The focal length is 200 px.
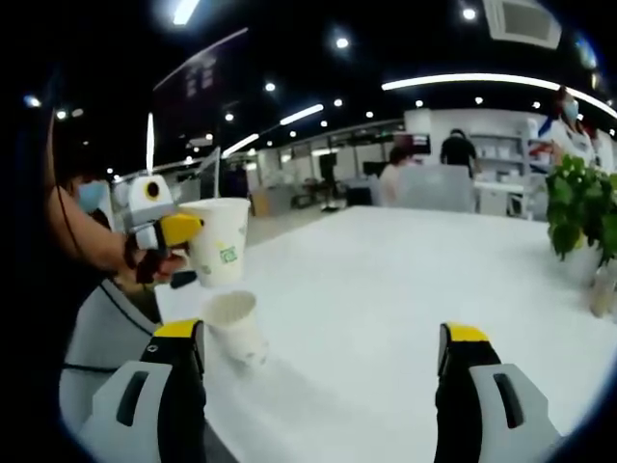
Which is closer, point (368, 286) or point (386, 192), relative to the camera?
point (368, 286)

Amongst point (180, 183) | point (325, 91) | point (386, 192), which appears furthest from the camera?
point (180, 183)

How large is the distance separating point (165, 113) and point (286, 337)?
988mm

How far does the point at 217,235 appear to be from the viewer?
0.163 m

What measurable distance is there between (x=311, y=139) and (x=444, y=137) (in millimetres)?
3678

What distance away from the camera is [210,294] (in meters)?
0.448

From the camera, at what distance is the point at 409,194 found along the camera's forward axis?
110.7 cm

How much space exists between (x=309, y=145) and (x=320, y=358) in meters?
6.020

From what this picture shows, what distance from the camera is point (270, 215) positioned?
5602 millimetres

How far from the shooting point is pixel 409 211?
1047 mm

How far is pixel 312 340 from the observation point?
29.1 centimetres

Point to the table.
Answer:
(386,290)

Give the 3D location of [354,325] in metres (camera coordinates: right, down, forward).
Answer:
(0.059, 0.150, 0.312)

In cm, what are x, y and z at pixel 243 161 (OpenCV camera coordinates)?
(-228.2, -221.7, 564.2)

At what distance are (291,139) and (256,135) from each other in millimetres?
1054

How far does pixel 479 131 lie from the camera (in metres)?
3.187

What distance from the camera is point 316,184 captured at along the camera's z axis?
5923 millimetres

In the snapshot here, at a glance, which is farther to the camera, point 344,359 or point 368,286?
point 368,286
